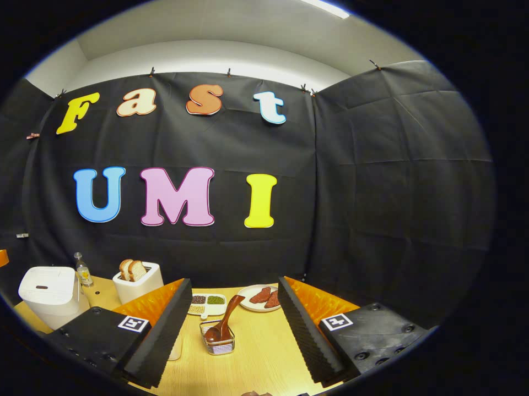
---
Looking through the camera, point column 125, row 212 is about 64.2 centimeters away.
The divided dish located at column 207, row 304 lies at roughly 53.8 centimeters from the camera.
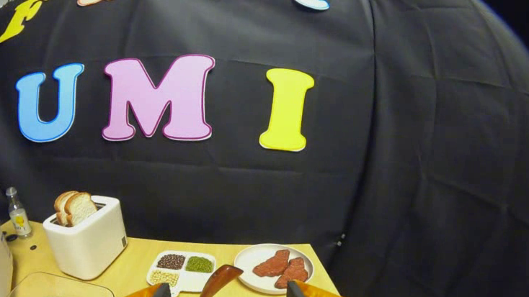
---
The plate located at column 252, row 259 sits 54.4 centimeters from the camera.
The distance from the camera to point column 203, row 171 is 70.5 centimeters.
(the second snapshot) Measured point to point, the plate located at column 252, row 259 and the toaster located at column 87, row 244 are 42.2 centimeters apart.
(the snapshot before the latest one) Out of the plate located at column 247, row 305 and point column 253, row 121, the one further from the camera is point column 253, row 121.
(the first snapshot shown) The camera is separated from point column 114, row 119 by 59.2 centimeters.
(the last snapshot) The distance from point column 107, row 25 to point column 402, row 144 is 113.1 centimeters.
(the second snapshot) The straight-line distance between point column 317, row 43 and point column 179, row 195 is 78.4 centimeters.
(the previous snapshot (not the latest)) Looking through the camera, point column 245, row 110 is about 92.7 centimeters away.
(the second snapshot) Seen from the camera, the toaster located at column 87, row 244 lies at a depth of 34.8 centimeters.
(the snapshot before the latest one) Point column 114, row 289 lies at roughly 46.3 centimeters from the camera.
